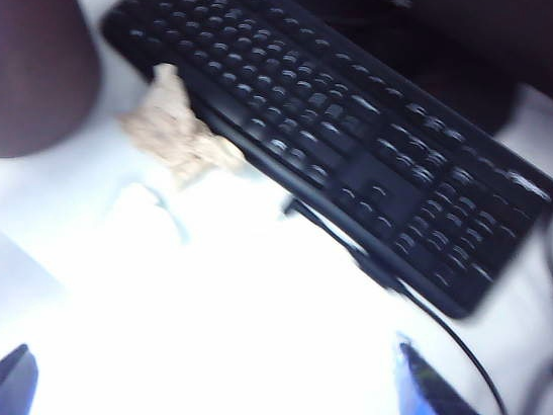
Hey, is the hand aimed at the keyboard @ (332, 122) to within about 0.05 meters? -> no
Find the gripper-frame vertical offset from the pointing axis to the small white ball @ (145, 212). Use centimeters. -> 17.1 centimeters down
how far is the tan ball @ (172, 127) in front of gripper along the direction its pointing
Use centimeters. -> roughly 33.8 centimeters
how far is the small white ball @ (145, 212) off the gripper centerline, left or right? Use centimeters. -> 9.9 centimeters left
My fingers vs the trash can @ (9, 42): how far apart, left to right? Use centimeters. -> 16.0 centimeters left
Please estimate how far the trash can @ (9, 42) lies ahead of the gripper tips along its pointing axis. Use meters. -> roughly 0.241 meters
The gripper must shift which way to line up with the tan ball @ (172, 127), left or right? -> left
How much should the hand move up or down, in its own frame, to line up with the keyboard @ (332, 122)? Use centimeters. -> 10.5 centimeters down
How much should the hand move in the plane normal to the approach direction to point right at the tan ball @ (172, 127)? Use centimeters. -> 8.0 centimeters left; 11.5 centimeters down
